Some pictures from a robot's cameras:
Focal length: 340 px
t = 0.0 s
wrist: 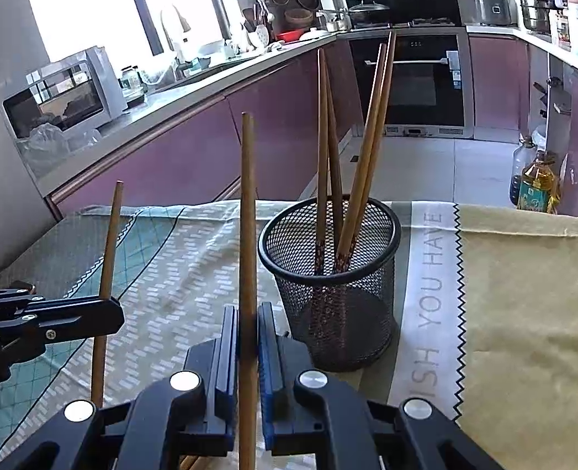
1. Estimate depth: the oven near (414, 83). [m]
2.035 meters from the camera.
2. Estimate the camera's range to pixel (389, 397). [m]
0.205 meters from the camera.
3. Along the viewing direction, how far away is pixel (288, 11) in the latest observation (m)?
Pixel (288, 11) in the latest observation sits about 2.315 meters away.
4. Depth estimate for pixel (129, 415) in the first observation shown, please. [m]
Estimated at 0.063 meters.
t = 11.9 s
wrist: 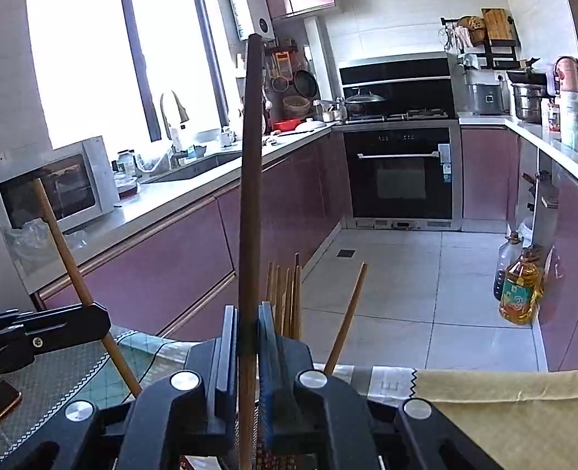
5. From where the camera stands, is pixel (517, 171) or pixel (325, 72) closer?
Pretty sure it's pixel (517, 171).
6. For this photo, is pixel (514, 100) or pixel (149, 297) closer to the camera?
Should be pixel (149, 297).
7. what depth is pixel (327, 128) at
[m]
Roughly 2.229 meters from the viewpoint.
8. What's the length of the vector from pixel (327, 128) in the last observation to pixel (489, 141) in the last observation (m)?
About 1.112 meters.
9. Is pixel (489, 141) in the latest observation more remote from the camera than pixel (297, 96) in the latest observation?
Nope
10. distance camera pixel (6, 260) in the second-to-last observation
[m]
Pixel (6, 260) in the second-to-last observation sits about 0.453 meters away.
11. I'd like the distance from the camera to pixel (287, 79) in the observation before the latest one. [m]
The depth is 1.541 meters.
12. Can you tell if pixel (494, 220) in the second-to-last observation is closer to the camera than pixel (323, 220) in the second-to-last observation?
Nope
